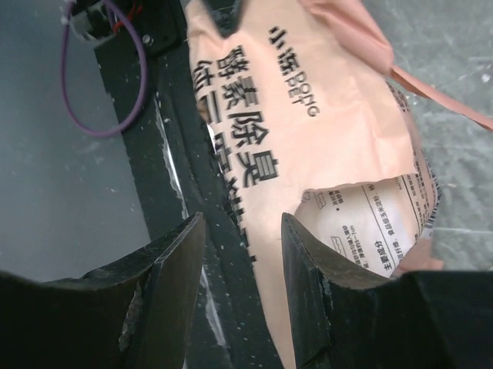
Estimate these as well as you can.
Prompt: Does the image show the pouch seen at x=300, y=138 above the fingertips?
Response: Yes.

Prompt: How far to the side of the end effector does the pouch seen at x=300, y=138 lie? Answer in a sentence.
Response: The lateral offset of the pouch seen at x=300, y=138 from the gripper fingertips is 1.4 in to the right.

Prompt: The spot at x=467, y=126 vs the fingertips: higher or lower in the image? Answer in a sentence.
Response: In the image, the spot at x=467, y=126 appears higher than the fingertips.

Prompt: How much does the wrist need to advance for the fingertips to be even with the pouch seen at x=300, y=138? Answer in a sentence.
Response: In the gripper's forward direction, the gap from the tips to the pouch seen at x=300, y=138 measures 2.3 in.

